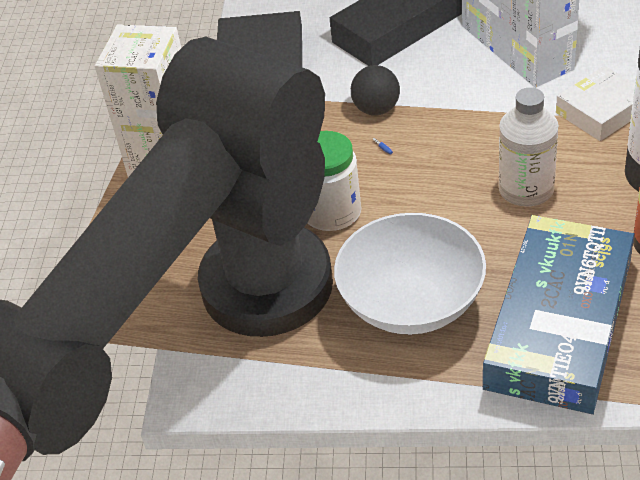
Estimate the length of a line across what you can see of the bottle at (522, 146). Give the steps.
Actual size ≈ 6.1 cm
Opposite edges: (499, 146), (556, 146)
Size in pixels = 556 - 499 = 57 px
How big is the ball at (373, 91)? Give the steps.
Actual size ≈ 5.9 cm
Opposite edges: (357, 107), (392, 73)
Size in pixels = √((392 - 357)² + (107 - 73)²) = 49 px
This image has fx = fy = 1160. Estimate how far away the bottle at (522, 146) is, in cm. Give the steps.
Depth = focal length · actual size / size in pixels = 1160 · 6.1 / 57 = 124.1 cm
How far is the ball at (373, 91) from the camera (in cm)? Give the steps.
Depth = focal length · actual size / size in pixels = 1160 · 5.9 / 49 = 139.7 cm
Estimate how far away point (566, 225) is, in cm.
122.1
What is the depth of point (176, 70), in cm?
106.8
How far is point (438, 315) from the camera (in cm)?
120.3
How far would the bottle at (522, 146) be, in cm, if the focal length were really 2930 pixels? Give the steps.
Depth = focal length · actual size / size in pixels = 2930 · 6.1 / 57 = 313.6 cm
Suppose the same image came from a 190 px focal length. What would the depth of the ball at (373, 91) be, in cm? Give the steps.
Depth = focal length · actual size / size in pixels = 190 · 5.9 / 49 = 22.9 cm
